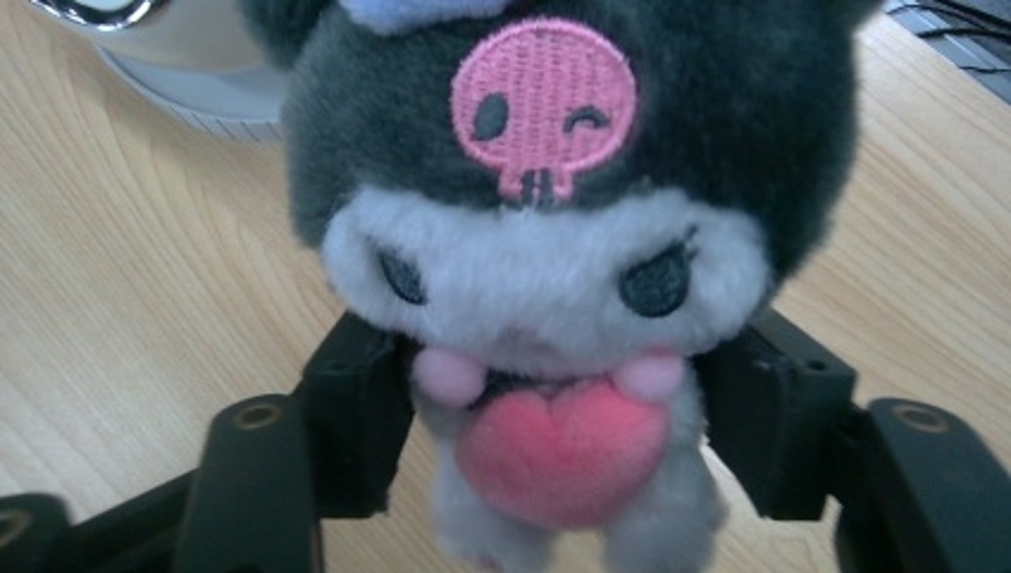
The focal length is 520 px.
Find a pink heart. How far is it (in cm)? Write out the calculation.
Pixel: (585, 471)
Opposite edges: (456, 453), (661, 453)
Size in the image = 661 - 456 = 205 px
Physical size: about 2.9 cm
Depth = focal length * physical size / size in the image = 520 * 2.9 / 205 = 7.4 cm
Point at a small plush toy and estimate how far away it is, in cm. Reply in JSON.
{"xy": [535, 261], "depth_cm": 6.6}
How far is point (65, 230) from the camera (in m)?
0.208
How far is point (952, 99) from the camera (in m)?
0.228
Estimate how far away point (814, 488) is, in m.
0.071
